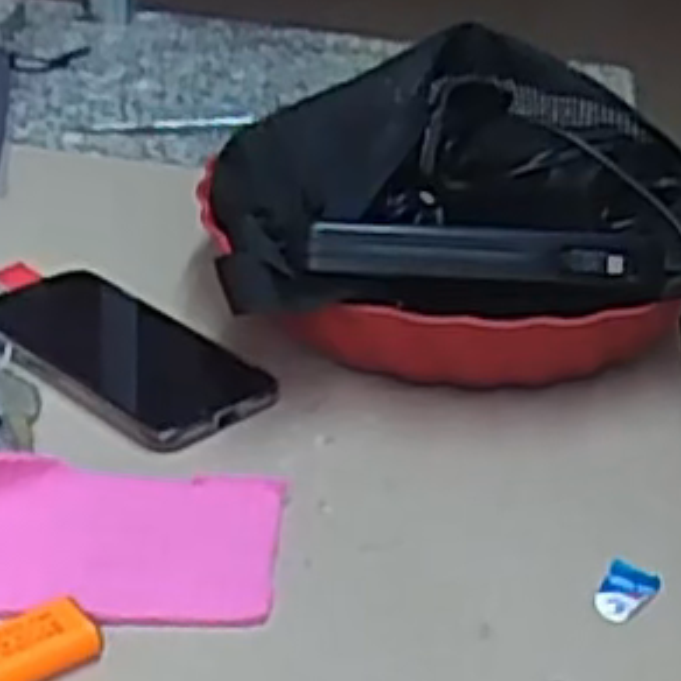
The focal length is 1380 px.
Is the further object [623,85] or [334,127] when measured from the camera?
[623,85]

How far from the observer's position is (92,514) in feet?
1.687

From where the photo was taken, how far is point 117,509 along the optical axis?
51.6cm

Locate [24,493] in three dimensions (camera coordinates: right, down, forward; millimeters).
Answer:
(-114, 56, 510)

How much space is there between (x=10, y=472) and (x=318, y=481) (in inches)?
4.48

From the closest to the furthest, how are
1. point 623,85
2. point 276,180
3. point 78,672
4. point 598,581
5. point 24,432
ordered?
point 78,672 < point 598,581 < point 24,432 < point 276,180 < point 623,85

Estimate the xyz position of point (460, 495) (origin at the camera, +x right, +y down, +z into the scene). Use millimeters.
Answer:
(47, 61, 538)

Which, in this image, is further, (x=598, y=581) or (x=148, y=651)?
(x=598, y=581)

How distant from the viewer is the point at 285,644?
46.0cm

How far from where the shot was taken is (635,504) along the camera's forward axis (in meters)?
0.536

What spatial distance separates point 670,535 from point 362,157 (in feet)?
0.865

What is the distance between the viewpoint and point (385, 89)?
719mm

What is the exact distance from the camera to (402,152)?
26.74 inches

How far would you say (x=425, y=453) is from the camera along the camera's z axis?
56.4cm

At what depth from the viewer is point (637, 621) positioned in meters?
0.478

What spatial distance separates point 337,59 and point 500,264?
479 millimetres

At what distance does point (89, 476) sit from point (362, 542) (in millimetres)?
106

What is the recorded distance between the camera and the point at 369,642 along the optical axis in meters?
0.462

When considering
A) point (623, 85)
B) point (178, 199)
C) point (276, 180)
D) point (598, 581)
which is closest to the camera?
point (598, 581)

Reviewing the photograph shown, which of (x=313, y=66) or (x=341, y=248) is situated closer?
(x=341, y=248)

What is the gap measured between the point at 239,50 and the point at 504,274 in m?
0.490

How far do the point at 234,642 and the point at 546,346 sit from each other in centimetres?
19.9

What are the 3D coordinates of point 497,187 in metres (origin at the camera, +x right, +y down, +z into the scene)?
(0.076, -0.073, 0.661)
